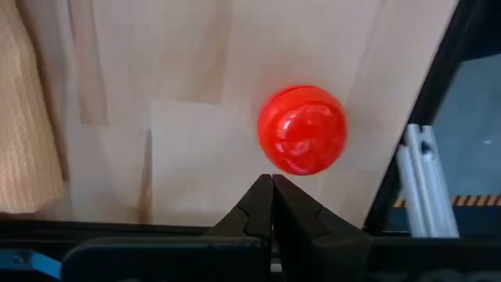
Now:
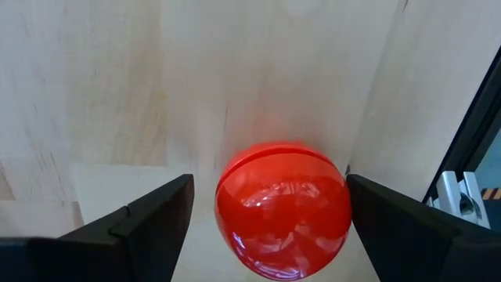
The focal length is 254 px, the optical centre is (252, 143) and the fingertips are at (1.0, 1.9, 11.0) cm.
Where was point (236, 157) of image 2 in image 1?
[269, 98]
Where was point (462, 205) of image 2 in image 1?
[423, 148]
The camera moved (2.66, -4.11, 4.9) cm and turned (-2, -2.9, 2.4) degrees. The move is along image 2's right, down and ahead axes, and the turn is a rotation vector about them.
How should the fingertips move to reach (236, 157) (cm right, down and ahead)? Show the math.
Match in image 1: (269, 98)
Lens distortion: small
Corrected for the turn = (269, 98) rotated by (2, 2.9, -2.4) degrees = (280, 88)
Disparity in y = 88 − 157 = -69 px
Pixels from centre = 88 − 143 = -55 px
Depth = (focal length × move down − pixels from centre × move ahead) / disparity = (254 × (-4.11) − (-55) × 4.9) / (-69) = (-1043.94 − (-269.5)) / (-69) = -774.44 / (-69) = 11.2 cm
Right of the camera = (x − centre x) × depth / focal length = (236 − 252) × 11.2 / 254 = -0.7 cm
Down from the camera = (y − centre y) × depth / focal length = (157 − 143) × 11.2 / 254 = 0.6 cm
Offset = (right, down, depth) − fingertips = (-0.7, 0.6, 11.2) − (1.0, 1.9, 11.0) = (-1.7, -1.3, 0.2) cm
Between the fingers? maybe
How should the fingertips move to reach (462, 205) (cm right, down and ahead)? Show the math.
Match in image 1: (423, 148)
Lens distortion: small
Corrected for the turn = (423, 148) rotated by (2, 2.9, -2.4) degrees = (442, 131)
Disparity in y = 131 − 205 = -74 px
Pixels from centre = 131 − 143 = -12 px
Depth = (focal length × move down − pixels from centre × move ahead) / disparity = (254 × (-4.11) − (-12) × 4.9) / (-74) = (-1043.94 − (-58.8)) / (-74) = -985.14 / (-74) = 13.3 cm
Right of the camera = (x − centre x) × depth / focal length = (462 − 252) × 13.3 / 254 = 11.0 cm
Down from the camera = (y − centre y) × depth / focal length = (205 − 143) × 13.3 / 254 = 3.2 cm
Offset = (right, down, depth) − fingertips = (11.0, 3.2, 13.3) − (1.0, 1.9, 11.0) = (10.0, 1.3, 2.3) cm
Between the fingers? no
